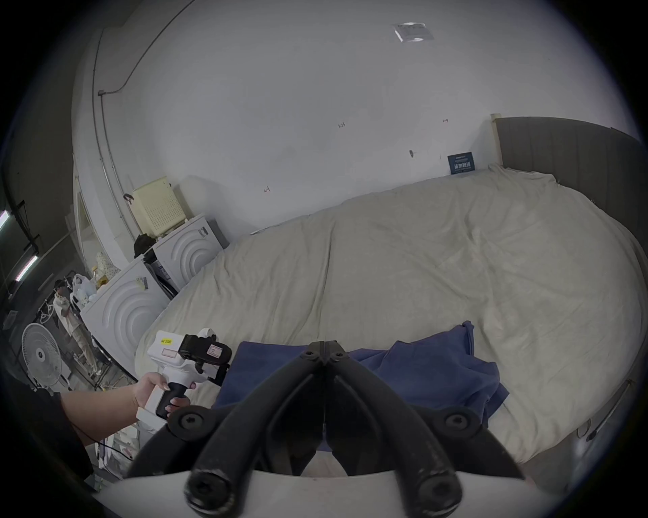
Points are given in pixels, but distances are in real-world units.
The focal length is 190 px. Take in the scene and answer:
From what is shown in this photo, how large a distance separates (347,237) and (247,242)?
30.73 inches

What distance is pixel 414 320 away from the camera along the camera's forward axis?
11.81 inches

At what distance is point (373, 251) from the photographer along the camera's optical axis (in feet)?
1.727

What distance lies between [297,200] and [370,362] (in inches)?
46.44

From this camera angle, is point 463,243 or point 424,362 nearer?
point 424,362

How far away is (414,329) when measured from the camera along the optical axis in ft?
0.938

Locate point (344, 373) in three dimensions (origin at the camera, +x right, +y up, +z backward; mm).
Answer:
(9, -50, -75)

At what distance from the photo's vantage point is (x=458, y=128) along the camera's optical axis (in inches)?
30.22

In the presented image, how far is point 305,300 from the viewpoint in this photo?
1.508ft

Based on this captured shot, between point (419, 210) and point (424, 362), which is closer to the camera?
point (424, 362)

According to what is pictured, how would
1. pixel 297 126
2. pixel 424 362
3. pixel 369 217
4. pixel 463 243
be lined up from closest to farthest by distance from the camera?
1. pixel 424 362
2. pixel 463 243
3. pixel 369 217
4. pixel 297 126

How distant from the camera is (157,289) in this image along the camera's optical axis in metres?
0.894

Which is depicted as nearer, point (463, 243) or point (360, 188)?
point (463, 243)

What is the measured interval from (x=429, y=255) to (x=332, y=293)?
0.249m

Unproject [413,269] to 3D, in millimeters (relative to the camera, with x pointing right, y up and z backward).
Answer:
(201, -23, -400)

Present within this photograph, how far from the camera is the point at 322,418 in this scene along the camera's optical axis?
82 millimetres

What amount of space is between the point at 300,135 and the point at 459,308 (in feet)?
3.916

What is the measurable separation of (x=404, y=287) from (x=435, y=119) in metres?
1.071

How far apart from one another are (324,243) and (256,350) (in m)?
0.442

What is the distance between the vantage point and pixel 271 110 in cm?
95.4

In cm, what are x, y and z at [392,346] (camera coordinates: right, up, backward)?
(10.5, -13.4, -26.4)

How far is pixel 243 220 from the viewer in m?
1.456

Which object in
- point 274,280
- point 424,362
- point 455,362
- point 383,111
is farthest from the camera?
point 383,111
